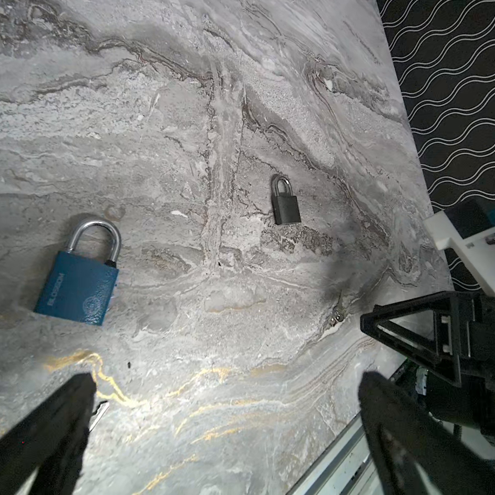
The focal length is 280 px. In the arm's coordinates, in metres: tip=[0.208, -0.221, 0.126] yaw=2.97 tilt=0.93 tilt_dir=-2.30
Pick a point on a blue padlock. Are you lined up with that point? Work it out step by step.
Blue padlock: pixel (79, 284)
Where the gripper would land if lowered vertically: (124, 356)
Offset right in the image: about -0.034 m
Offset up in the image: about 0.041 m
Image right, in the arm's axes = (cos(yaw), sin(yaw)) = (cos(2.97), sin(2.97)) = (-0.985, 0.171)
Image up, in the arm's axes = (-sin(yaw), cos(yaw)) = (-0.171, -0.985)
Move = offset right * image right + offset up * image up = -0.034 * (-0.985, 0.171) + 0.041 * (-0.171, -0.985) = (0.026, -0.046) m
New position = tip + move = (0.208, -0.221) + (0.026, -0.046) = (0.234, -0.267) m
Length of the move = sqrt(0.026^2 + (-0.046)^2) = 0.053 m
Lined up (within 0.02 m)? 0.053 >= 0.02, so no
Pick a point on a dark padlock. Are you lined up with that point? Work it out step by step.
Dark padlock: pixel (286, 203)
Where the gripper would land if lowered vertically: (124, 356)
Offset right in the image: about 0.152 m
Offset up in the image: about 0.131 m
Image right, in the arm's axes = (cos(yaw), sin(yaw)) = (cos(2.97), sin(2.97)) = (-0.985, 0.171)
Image up, in the arm's axes = (-sin(yaw), cos(yaw)) = (-0.171, -0.985)
Move = offset right * image right + offset up * image up = 0.152 * (-0.985, 0.171) + 0.131 * (-0.171, -0.985) = (-0.172, -0.103) m
New position = tip + move = (0.208, -0.221) + (-0.172, -0.103) = (0.036, -0.324) m
Length of the move = sqrt((-0.172)^2 + (-0.103)^2) = 0.200 m
Lined up (within 0.02 m)? 0.200 >= 0.02, so no
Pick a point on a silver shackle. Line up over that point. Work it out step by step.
Silver shackle: pixel (93, 220)
Where the gripper would land if lowered vertically: (124, 356)
Offset right in the image: about -0.029 m
Offset up in the image: about 0.081 m
Image right, in the arm's axes = (cos(yaw), sin(yaw)) = (cos(2.97), sin(2.97)) = (-0.985, 0.171)
Image up, in the arm's axes = (-sin(yaw), cos(yaw)) = (-0.171, -0.985)
Move = offset right * image right + offset up * image up = -0.029 * (-0.985, 0.171) + 0.081 * (-0.171, -0.985) = (0.015, -0.085) m
New position = tip + move = (0.208, -0.221) + (0.015, -0.085) = (0.223, -0.306) m
Length of the move = sqrt(0.015^2 + (-0.085)^2) = 0.086 m
Lined up before the move (within 0.02 m)? 0.086 >= 0.02, so no
